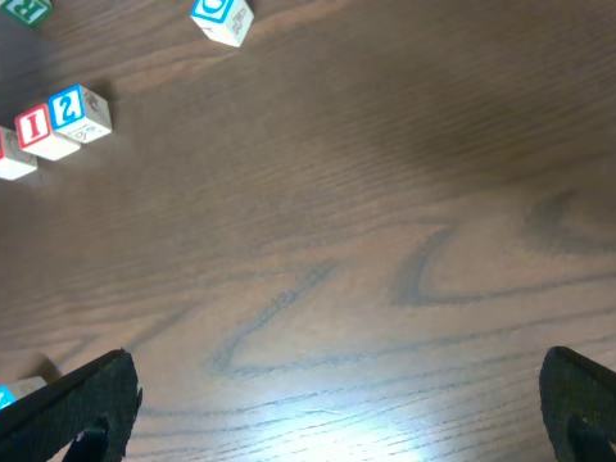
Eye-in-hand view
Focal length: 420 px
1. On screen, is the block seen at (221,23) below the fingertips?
no
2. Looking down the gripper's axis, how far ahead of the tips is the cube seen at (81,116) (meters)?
roughly 0.24 meters
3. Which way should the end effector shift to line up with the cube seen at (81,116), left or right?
left
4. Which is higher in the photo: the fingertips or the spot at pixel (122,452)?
the fingertips
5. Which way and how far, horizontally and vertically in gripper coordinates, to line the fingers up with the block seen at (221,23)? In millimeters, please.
left by 82 millimeters, up by 82 millimeters
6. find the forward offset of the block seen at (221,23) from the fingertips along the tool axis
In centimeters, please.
roughly 26 centimeters
